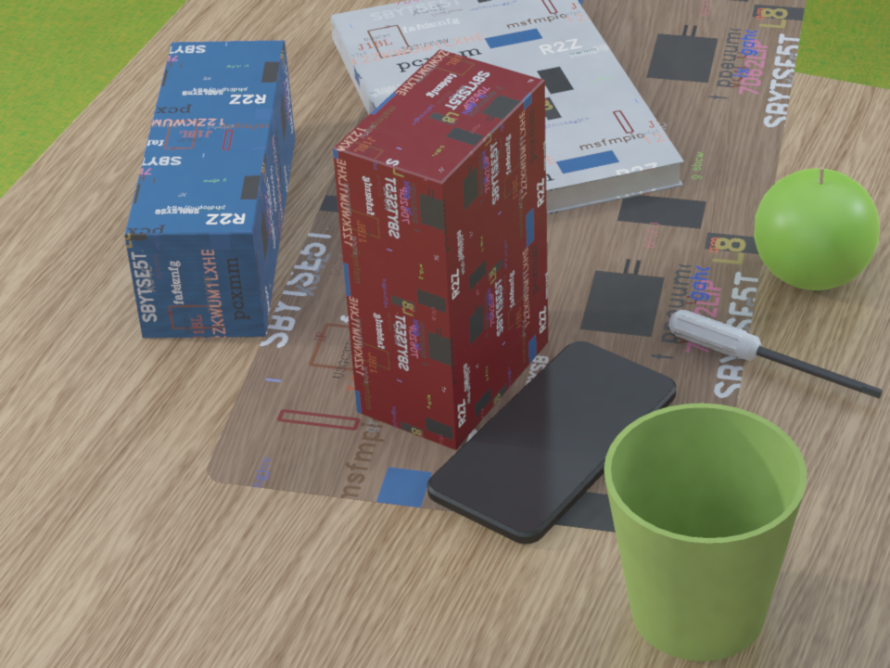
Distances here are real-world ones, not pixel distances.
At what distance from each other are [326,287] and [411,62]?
0.211 metres

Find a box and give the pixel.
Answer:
(445, 245)

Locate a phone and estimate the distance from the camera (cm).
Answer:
(548, 442), 111.2 cm

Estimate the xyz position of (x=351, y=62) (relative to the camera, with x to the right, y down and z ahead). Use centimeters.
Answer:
(-6.0, -17.6, 138.4)

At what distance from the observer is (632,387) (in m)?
1.142

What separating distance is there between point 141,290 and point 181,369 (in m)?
0.049

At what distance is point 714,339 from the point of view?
1.167m

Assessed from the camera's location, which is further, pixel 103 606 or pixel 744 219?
pixel 744 219

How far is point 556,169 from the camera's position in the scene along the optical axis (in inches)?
50.39

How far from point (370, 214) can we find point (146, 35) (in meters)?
1.698

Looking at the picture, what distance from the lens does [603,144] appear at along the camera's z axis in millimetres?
1298

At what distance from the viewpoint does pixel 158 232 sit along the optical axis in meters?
1.155

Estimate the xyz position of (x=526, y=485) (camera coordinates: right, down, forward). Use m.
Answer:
(0.041, 0.077, 1.088)

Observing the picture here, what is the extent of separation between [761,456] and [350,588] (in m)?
0.212

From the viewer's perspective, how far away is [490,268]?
1088 millimetres

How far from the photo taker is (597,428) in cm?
111.9

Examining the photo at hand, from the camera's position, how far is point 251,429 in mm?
1142

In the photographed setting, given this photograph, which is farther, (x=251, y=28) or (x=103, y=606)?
(x=251, y=28)

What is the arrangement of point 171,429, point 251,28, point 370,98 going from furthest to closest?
point 251,28 → point 370,98 → point 171,429
